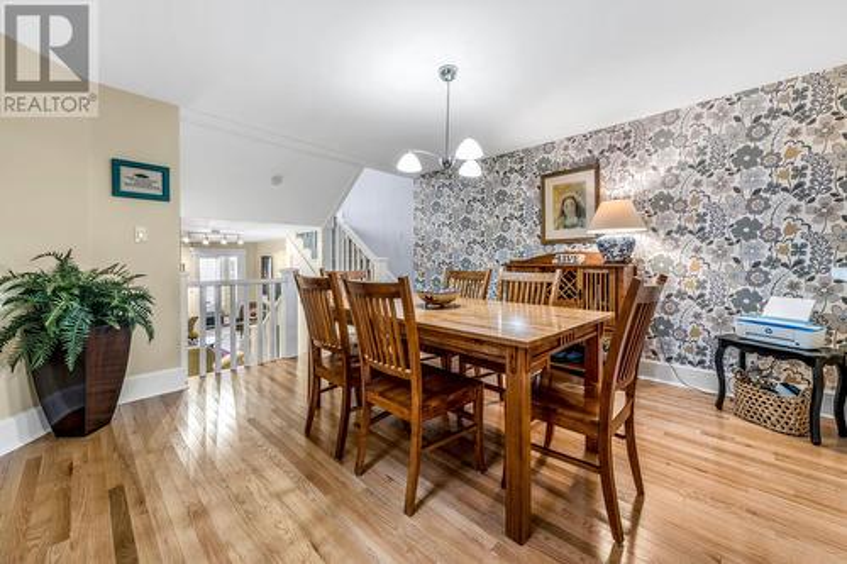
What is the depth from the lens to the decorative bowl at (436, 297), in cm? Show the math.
Edge pixels: (419, 297), (459, 296)
Physical span parallel to the image plane ≈ 23.3 cm
Span in the image = √((459 - 419)² + (297 - 296)²) = 40 px
Focal length ≈ 370 px
Depth = focal length · physical span / span in the image = 370 · 23.3 / 40 = 215.5 cm
